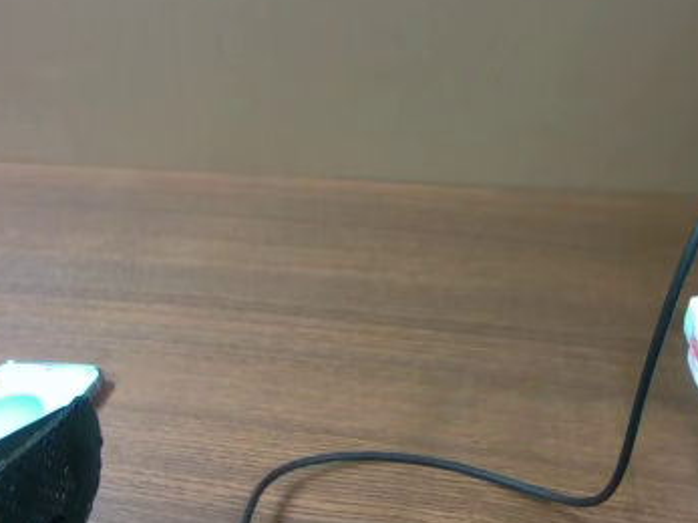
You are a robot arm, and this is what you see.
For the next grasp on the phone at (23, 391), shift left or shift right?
Left, as far as I can tell.

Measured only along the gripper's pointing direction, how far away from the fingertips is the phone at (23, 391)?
The phone at (23, 391): 21.5 cm.

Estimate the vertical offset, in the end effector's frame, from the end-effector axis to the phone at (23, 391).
Move 17.8 cm down.

